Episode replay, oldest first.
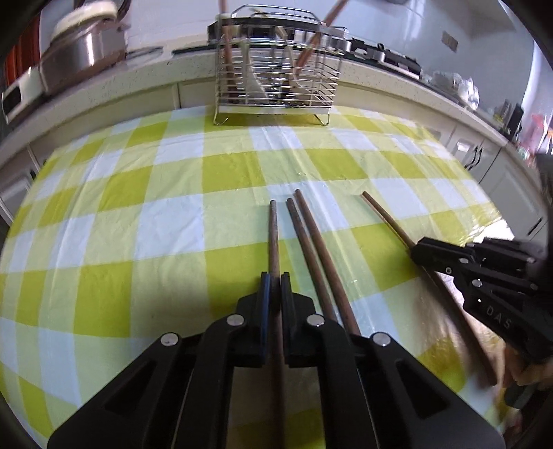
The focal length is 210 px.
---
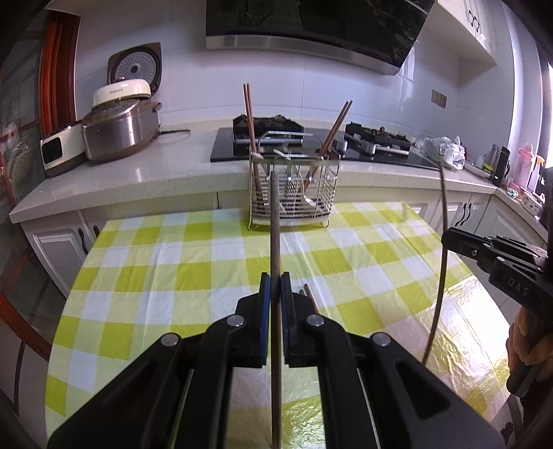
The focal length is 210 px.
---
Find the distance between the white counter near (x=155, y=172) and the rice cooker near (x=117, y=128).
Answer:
about 0.269m
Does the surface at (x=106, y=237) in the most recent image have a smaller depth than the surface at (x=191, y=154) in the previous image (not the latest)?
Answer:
no
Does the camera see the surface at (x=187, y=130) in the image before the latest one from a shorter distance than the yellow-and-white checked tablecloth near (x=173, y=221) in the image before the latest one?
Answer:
no
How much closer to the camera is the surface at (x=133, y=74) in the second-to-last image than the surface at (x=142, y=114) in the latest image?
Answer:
0.318m
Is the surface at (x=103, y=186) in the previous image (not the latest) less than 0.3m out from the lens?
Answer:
yes
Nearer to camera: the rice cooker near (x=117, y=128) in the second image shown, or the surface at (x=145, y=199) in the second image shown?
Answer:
the surface at (x=145, y=199) in the second image shown
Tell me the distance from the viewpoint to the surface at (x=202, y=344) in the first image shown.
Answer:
about 0.064m
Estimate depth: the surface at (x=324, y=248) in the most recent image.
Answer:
about 0.379m
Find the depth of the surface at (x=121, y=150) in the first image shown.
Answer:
about 0.215m
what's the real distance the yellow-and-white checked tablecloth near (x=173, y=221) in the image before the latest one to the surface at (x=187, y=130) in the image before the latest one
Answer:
about 0.155m
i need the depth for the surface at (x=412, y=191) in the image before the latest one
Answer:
about 0.213m
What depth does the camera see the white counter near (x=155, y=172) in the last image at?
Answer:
about 0.405m
